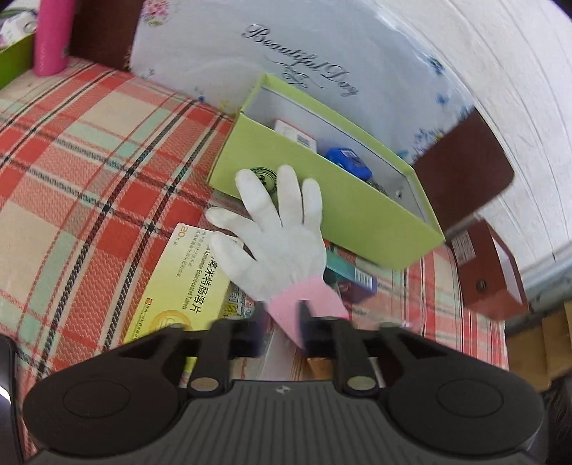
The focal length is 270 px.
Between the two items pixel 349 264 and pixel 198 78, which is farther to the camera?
pixel 198 78

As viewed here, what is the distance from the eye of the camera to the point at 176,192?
0.847 feet

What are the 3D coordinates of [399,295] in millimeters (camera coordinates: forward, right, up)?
(371, 179, -82)

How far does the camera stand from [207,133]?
0.32m

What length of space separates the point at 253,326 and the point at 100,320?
6.19 inches

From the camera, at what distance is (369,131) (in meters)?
0.36

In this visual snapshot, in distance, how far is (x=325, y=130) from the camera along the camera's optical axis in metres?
0.35

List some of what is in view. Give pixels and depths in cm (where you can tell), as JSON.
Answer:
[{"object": "small white carton", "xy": [295, 134]}, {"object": "yellow medicine box", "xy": [178, 286], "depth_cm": 19.6}, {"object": "white glove", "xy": [275, 232], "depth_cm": 24.1}, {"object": "open green box", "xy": [363, 218], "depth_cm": 27.3}]

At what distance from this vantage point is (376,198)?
249 millimetres

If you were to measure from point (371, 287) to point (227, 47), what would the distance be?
357 millimetres

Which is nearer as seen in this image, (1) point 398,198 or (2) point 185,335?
(2) point 185,335

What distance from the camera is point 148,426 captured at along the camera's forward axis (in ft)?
0.13

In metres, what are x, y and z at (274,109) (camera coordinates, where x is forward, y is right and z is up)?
(0.333, -0.012, 0.182)

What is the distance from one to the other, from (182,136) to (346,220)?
220 mm

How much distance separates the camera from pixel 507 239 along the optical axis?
1.729ft

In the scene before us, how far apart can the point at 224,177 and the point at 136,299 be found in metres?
0.14

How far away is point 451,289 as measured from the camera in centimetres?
45.5

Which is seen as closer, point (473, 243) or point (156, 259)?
point (156, 259)
